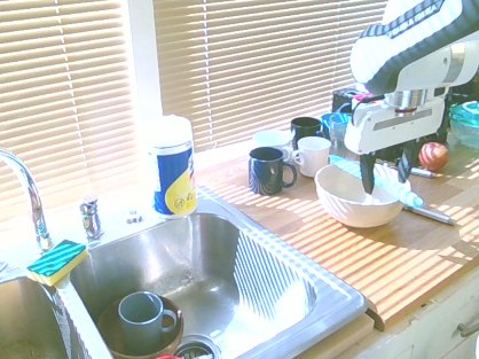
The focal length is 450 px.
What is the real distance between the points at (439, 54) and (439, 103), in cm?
21.2
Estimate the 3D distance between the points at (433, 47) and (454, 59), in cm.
11.7
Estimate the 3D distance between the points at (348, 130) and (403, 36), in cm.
23.3
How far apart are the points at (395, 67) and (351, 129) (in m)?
0.191
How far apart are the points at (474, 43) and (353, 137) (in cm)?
22.1
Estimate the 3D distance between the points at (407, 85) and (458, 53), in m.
0.076
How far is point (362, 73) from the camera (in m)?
0.631
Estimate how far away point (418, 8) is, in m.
0.530
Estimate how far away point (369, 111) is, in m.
0.739
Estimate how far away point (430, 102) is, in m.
0.769
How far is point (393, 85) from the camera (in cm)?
61.9
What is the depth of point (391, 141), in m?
0.781
